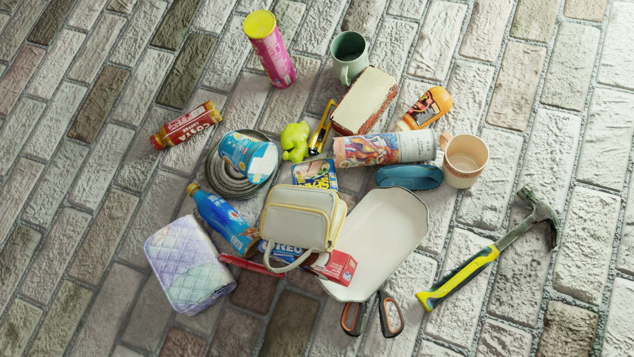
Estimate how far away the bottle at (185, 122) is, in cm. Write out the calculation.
Edge pixels: (152, 145), (217, 109)
Actual size across the view ≈ 18.0 cm
Size in the image = √((217 - 152)² + (145 - 109)²) = 74 px
Focal length ≈ 450 px
Distance from the camera = focal length · actual size / size in the image = 450 · 18.0 / 74 = 109.5 cm
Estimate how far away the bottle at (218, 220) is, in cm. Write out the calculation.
Edge pixels: (189, 184), (257, 250)
Actual size across the view ≈ 21.0 cm
Size in the image = √((257 - 189)² + (250 - 184)²) = 95 px
Distance from the camera = focal length · actual size / size in the image = 450 · 21.0 / 95 = 99.5 cm
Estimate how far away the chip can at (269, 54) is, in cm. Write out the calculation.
Edge pixels: (254, 11), (283, 88)
Actual size across the view ≈ 19.0 cm
Size in the image = √((283 - 254)² + (88 - 11)²) = 82 px
Distance from the camera = focal length · actual size / size in the image = 450 · 19.0 / 82 = 104.3 cm
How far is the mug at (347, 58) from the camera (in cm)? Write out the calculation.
Edge pixels: (348, 30), (348, 86)
Actual size across the view ≈ 13.0 cm
Size in the image = 86 - 30 = 56 px
Distance from the camera = focal length · actual size / size in the image = 450 · 13.0 / 56 = 104.5 cm
